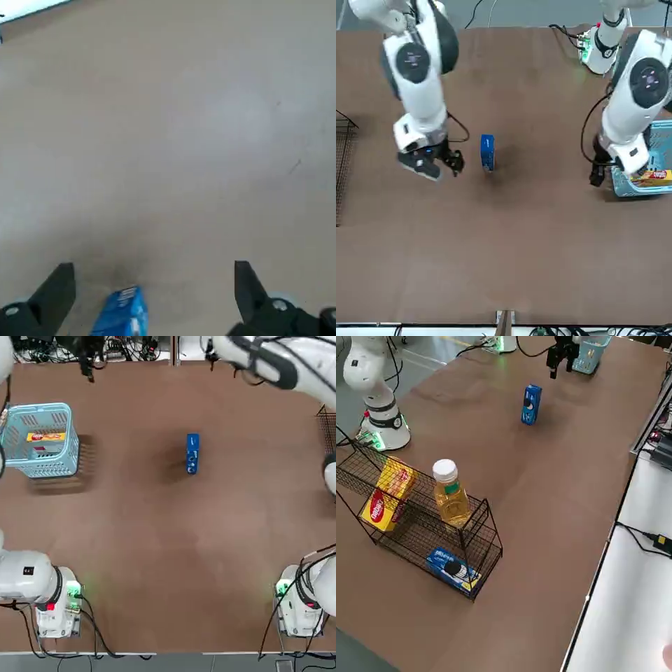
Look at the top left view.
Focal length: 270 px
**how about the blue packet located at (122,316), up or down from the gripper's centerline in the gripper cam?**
To be aimed dead at the blue packet located at (122,316), I should move in my camera view down.

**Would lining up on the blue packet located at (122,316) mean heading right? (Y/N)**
N

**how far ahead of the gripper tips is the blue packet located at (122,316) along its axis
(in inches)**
Moving straight along its axis, the tool tip reaches the level of the blue packet located at (122,316) after 8.0 in.

